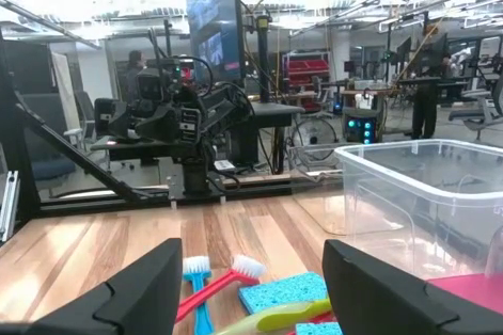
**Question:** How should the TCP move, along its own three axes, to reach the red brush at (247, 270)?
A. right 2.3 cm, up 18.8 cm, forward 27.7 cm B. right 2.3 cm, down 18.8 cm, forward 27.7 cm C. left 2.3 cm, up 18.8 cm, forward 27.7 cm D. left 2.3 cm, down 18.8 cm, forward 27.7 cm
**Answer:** B

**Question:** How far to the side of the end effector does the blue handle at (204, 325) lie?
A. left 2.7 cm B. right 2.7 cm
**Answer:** A

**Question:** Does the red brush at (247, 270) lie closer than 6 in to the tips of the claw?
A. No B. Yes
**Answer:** A

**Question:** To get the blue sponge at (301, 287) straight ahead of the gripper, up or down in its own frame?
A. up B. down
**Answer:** B

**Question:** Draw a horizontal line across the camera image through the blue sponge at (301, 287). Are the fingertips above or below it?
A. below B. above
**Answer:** B

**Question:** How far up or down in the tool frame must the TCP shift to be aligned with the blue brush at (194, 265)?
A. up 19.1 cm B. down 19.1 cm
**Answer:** B

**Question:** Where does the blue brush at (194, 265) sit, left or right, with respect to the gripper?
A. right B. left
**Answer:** B

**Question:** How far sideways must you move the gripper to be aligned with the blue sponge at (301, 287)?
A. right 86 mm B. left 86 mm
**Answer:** A

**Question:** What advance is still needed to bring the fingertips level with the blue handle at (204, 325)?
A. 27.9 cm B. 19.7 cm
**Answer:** B

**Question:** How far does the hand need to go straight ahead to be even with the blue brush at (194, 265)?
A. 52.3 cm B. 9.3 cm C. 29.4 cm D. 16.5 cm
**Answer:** C

